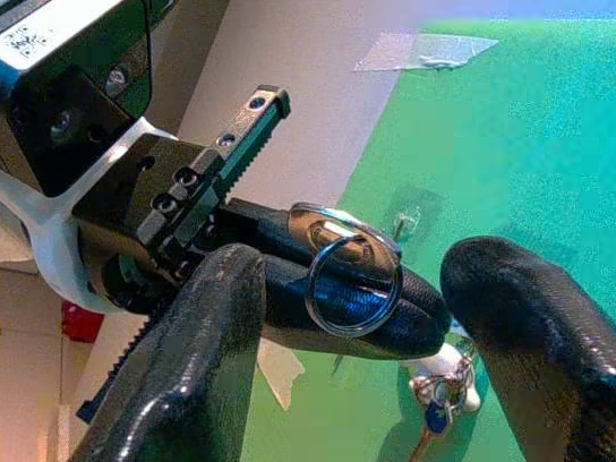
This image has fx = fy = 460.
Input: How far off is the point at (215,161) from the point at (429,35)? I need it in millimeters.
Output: 334 millimetres.
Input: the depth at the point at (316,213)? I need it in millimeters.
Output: 108 millimetres.
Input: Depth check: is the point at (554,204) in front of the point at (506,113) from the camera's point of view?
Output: Yes.
